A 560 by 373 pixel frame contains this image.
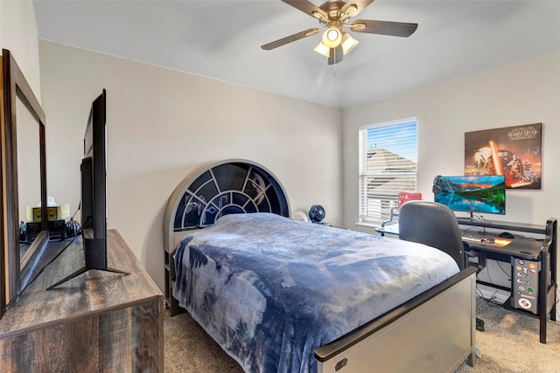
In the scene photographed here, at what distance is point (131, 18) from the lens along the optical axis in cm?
237

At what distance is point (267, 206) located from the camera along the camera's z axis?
3.63 meters

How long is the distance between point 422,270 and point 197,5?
266 centimetres

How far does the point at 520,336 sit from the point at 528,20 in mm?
2721

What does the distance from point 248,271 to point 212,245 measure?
63 cm

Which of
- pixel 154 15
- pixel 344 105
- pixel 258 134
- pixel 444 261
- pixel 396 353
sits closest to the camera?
pixel 396 353

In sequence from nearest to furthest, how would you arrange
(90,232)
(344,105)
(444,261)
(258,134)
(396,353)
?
(90,232), (396,353), (444,261), (258,134), (344,105)

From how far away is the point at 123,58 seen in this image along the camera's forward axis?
2641 millimetres

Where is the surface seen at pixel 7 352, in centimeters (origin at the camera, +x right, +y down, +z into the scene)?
(-73, 44, 74)

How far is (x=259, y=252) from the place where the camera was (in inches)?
79.4

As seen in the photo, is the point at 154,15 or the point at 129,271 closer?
the point at 129,271

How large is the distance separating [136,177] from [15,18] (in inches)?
61.3

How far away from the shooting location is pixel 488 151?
9.77ft

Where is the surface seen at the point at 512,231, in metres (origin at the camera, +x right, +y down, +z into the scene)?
(2.34, 0.45, 2.79)

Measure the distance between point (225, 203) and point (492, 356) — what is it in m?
2.73

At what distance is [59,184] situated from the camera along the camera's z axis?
7.66 ft

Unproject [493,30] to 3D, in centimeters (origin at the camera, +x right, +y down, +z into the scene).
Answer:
(201, -148, 260)

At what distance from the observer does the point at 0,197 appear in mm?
827

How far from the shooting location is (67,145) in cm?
237

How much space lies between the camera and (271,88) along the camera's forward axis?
364cm

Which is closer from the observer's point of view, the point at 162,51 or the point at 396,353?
the point at 396,353

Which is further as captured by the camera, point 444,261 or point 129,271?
point 444,261

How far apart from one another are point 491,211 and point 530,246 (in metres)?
0.46
